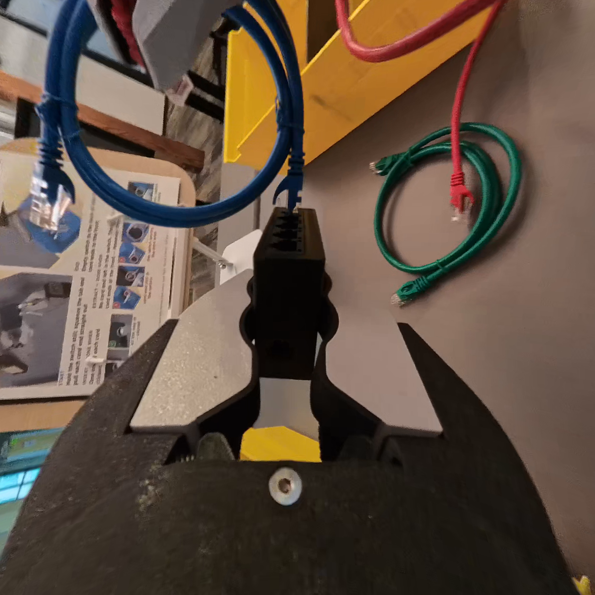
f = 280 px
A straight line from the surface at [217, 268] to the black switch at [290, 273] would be 53.3 centimetres long.
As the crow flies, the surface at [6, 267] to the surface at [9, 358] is 10.2 centimetres.
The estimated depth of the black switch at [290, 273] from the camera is 9.3 centimetres.
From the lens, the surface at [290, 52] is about 11.6 centimetres away.
